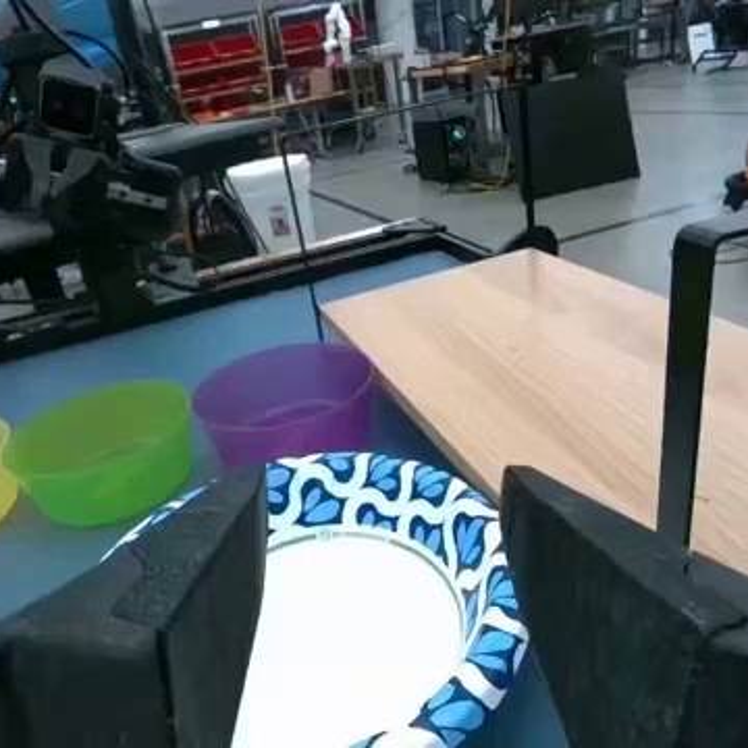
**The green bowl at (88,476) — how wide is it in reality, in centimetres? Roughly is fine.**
Close to 10 centimetres.

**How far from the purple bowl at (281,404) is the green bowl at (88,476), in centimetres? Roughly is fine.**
16 centimetres or so.

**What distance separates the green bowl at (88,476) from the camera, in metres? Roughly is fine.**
Estimated at 0.39 metres.

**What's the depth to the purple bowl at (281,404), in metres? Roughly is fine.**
About 0.51 metres from the camera.

